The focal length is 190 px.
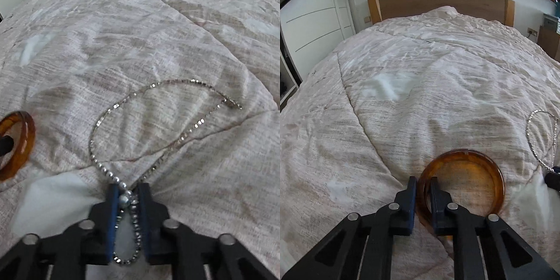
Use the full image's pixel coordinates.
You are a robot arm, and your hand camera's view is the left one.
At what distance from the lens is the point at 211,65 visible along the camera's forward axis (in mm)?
144

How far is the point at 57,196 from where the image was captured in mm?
107

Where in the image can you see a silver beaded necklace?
[113,108]

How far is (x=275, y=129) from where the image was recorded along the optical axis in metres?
0.10

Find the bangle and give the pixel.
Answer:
[27, 145]

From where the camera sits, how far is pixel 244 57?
0.483ft

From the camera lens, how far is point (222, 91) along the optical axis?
0.422 ft

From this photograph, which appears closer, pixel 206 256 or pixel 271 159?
pixel 206 256

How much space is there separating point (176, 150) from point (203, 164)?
1.9 centimetres

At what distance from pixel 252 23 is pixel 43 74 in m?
0.28

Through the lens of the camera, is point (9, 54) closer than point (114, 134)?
No

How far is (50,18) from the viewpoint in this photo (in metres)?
0.28

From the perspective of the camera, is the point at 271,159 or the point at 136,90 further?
the point at 136,90

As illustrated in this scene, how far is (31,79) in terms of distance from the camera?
0.18 meters

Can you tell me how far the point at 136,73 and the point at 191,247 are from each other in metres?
0.13

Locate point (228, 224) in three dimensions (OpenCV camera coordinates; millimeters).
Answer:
(49, 46, 85)

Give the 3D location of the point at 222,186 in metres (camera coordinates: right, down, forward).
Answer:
(0.047, 0.026, 0.095)

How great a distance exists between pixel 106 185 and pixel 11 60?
269 mm

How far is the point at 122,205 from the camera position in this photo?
0.326ft
